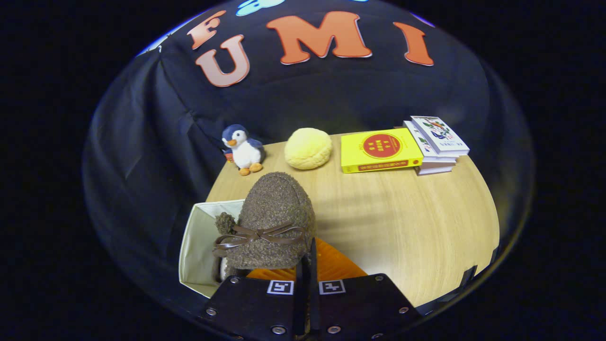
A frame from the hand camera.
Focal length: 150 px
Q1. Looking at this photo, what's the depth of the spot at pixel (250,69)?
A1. Maybe 48 centimeters.

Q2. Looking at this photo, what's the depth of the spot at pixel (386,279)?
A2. Maybe 6 centimeters.

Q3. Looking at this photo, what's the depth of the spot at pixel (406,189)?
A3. Maybe 39 centimeters.

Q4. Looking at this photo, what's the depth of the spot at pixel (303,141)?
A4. Maybe 49 centimeters.

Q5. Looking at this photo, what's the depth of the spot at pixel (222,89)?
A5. Maybe 58 centimeters.

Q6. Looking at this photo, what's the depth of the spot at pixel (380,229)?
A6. Maybe 34 centimeters.

